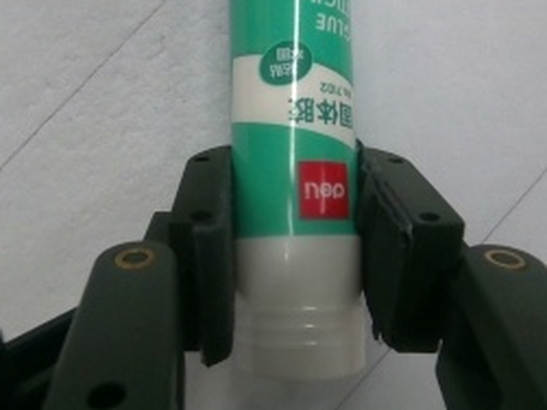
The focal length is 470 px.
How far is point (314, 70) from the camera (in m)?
0.09
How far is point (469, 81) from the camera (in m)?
0.11
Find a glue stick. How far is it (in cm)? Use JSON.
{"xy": [297, 247], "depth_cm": 7.9}
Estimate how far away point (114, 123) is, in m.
0.11
